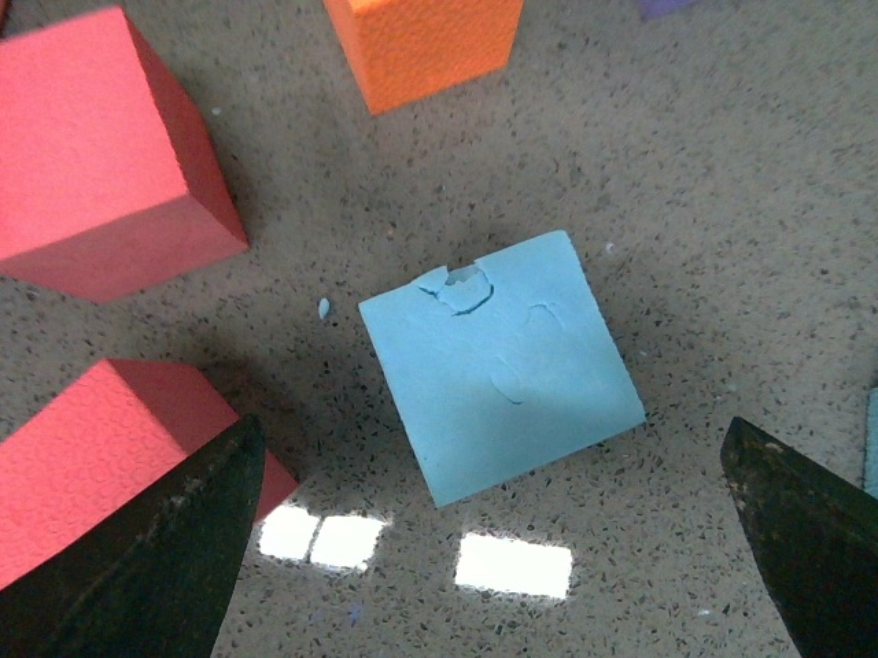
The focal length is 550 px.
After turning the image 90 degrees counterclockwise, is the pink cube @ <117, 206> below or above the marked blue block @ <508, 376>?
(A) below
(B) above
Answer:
A
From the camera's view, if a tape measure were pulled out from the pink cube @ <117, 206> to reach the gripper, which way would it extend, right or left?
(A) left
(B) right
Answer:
B
